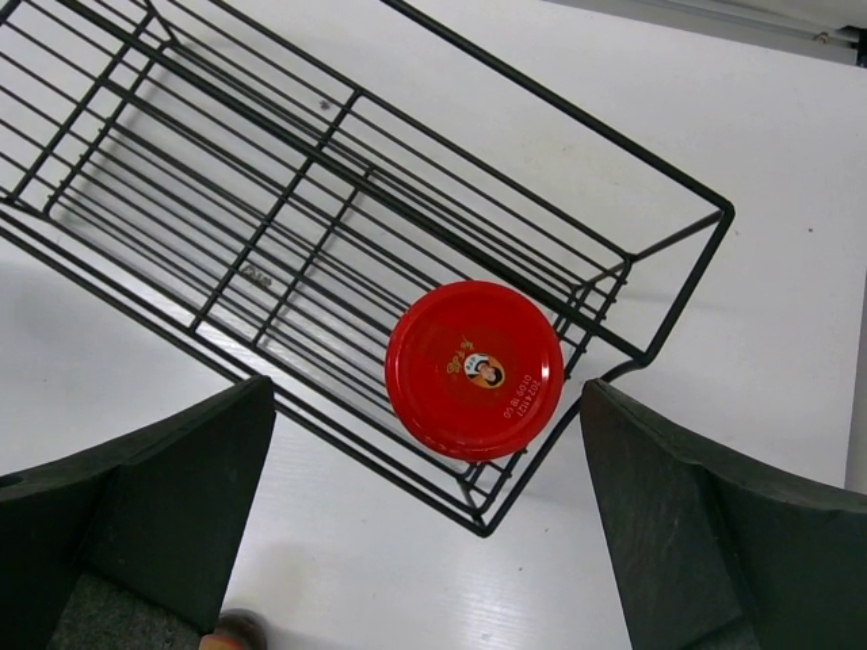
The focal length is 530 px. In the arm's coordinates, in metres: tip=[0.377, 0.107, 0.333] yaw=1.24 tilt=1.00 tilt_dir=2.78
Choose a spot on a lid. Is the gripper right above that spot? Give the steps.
Lid: pixel (474, 370)
Spot straight below the gripper: (425, 389)
Gap right in the image ≈ 0.019 m
Gap up in the image ≈ 0.006 m
Image right, in the arm's axes = (cos(yaw), sin(yaw)) = (cos(1.24), sin(1.24)) = (0.325, 0.946)
Image up, in the arm's axes = (-sin(yaw), cos(yaw)) = (-0.946, 0.325)
Move = gap right × image right + gap up × image up = 0.019 × (0.325, 0.946) + 0.006 × (-0.946, 0.325) = (0.000, 0.020) m
New position = tip + move = (0.377, 0.107) + (0.000, 0.020) = (0.377, 0.127) m
Distance to move = √(0.000² + 0.020²) = 0.02000 m
Lined up (within 0.02 m)? 0.02000 ≥ 0.02, so no
